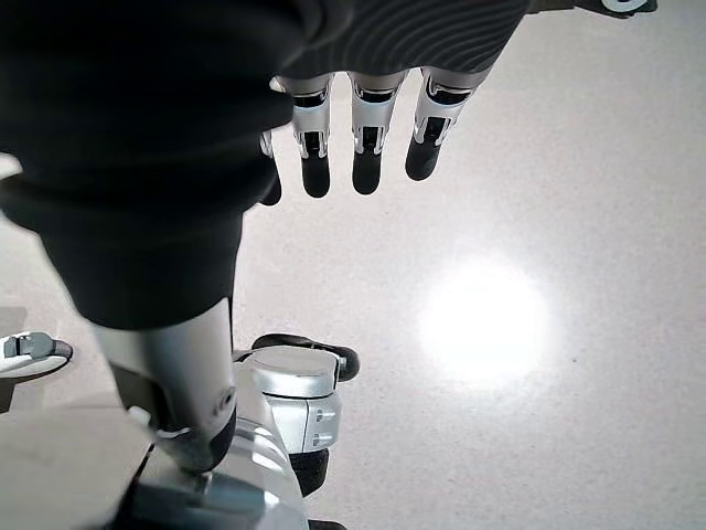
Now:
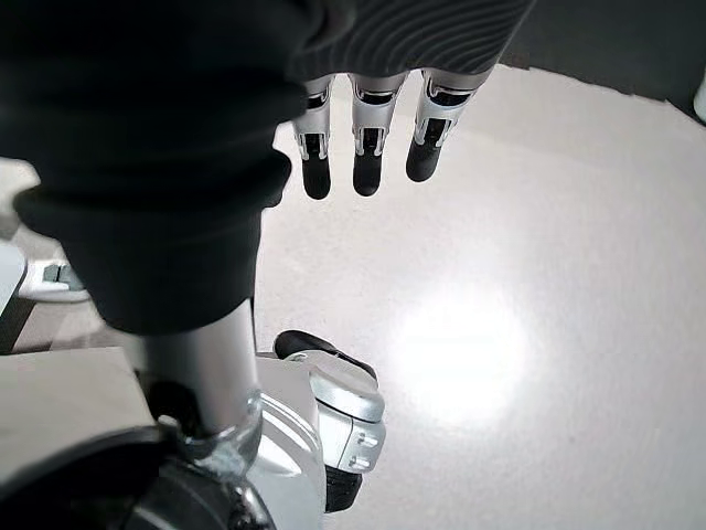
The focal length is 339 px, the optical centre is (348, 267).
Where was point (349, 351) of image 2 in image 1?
[331, 342]
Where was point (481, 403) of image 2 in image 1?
[475, 353]
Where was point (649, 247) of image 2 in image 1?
[600, 150]
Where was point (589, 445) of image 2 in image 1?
[598, 362]
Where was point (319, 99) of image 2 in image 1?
on the gripper
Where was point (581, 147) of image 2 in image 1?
[505, 77]
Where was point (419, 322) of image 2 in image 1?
[393, 293]
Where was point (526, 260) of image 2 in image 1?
[481, 200]
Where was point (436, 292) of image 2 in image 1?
[401, 258]
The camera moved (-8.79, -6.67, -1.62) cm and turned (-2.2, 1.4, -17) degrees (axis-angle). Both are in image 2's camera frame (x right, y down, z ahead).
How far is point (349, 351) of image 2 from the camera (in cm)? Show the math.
Same point in image 1: (331, 342)
Lens distortion: small
With the camera's turn undone = (331, 342) rotated by (2.2, -1.4, 17) degrees = (304, 319)
Shift in x = 304 - 349 = -45 px
Pixels from centre = 304 - 348 = -44 px
Depth = (focal length * move right - pixels from centre * move ahead) / shift = (339 * (-8.79) - (-44) * (-1.62)) / (-45) = (-2979.81 - 71.28) / (-45) = -3051.09 / (-45) = 67.8 cm
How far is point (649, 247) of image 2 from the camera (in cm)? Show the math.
Same point in image 1: (600, 150)
Lens distortion: small
With the camera's turn undone = (600, 150) rotated by (2.2, -1.4, 17) degrees = (614, 215)
Shift in x = 614 - 649 = -35 px
Pixels from centre = 614 - 348 = 266 px
Depth = (focal length * move right - pixels from centre * move ahead) / shift = (339 * (-8.79) - 266 * (-1.62)) / (-35) = (-2979.81 - (-430.92)) / (-35) = -2548.89 / (-35) = 72.8 cm
